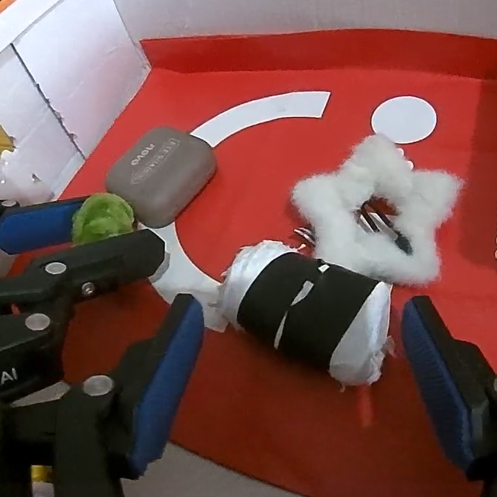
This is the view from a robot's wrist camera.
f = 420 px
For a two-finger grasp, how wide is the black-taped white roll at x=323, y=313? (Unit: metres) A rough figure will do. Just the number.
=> 0.03
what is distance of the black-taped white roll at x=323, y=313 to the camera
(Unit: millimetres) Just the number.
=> 121
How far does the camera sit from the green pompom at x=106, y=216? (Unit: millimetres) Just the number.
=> 153
